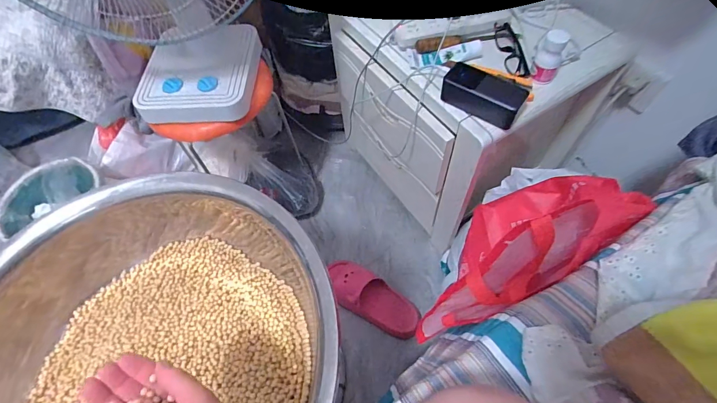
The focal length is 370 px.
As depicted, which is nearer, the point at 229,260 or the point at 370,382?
the point at 229,260

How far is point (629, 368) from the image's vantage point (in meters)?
0.337

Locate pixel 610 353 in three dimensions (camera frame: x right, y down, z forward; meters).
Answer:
(0.241, 0.146, 0.352)

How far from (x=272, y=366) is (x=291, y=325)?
0.058 m

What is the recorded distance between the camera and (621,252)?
44.7cm

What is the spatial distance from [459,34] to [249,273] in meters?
0.608

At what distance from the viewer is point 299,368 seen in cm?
45.9

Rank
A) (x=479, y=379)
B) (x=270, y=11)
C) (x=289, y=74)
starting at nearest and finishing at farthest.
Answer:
(x=479, y=379) < (x=270, y=11) < (x=289, y=74)

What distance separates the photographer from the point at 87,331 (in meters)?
0.519

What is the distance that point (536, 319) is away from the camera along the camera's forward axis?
423mm

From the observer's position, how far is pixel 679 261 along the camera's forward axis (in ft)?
1.408

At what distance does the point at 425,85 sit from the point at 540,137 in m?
0.498

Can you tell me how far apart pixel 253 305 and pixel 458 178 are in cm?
44.6

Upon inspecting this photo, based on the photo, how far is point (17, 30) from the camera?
1.131 meters

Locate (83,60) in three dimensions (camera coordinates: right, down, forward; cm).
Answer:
(-91.7, -47.1, 122.6)

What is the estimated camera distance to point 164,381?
0.300 m

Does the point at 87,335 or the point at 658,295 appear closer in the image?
the point at 658,295

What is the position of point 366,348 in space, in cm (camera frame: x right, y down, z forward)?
(2.0, 35.3, 88.3)

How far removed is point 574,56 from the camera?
0.707 metres

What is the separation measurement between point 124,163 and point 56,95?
0.486 m

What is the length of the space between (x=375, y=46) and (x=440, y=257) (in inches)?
22.21

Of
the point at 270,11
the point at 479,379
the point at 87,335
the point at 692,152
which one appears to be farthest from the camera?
the point at 270,11

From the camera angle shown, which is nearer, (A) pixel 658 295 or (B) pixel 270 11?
(A) pixel 658 295
